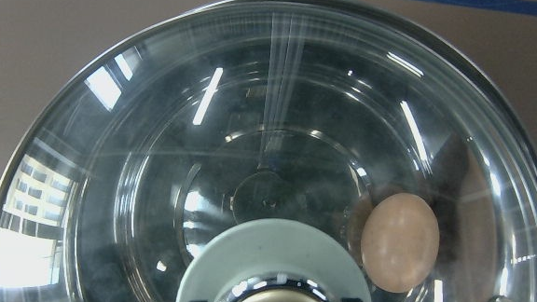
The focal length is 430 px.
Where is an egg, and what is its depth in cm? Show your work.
Location: (401, 230)
Opposite edges: (399, 193), (399, 292)
Size in the image = 292 − 193 = 99 px
Real size ≈ 5.7 cm
Distance = focal length × real size ÷ size in the image = 430 × 5.7 ÷ 99 = 24.8 cm
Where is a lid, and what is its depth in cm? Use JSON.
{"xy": [311, 109], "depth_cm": 25.6}
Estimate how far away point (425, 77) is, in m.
0.191
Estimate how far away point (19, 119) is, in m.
0.329
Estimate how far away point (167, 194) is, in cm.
27.2
